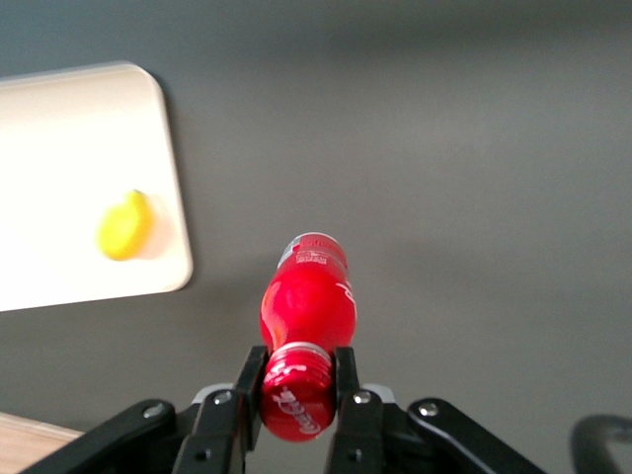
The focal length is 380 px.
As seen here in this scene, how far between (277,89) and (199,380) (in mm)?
376

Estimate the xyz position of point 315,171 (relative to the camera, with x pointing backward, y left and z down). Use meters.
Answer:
(-0.449, 0.006, -0.078)

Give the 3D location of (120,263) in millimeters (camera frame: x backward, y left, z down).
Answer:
(-469, 248, 32)

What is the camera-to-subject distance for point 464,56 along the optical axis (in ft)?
1.402

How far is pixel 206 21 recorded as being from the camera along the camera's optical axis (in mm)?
427

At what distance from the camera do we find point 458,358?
1.574 ft

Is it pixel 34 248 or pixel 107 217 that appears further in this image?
pixel 34 248

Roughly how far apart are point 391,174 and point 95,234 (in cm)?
36.7

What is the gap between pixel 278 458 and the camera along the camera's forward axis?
505mm

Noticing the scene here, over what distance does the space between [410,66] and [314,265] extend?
1.076 ft

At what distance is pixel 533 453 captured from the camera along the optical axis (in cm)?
49.7

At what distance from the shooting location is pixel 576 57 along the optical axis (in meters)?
0.425

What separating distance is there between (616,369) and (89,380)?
680 millimetres

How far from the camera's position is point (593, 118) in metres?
0.434

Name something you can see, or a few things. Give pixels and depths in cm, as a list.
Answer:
- glossy red coke bottle (305,301): 17.1 cm
- tray (60,149): 45.0 cm

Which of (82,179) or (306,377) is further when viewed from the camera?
(82,179)

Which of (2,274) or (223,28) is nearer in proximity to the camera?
(223,28)

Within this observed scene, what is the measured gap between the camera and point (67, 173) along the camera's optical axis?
1.489ft
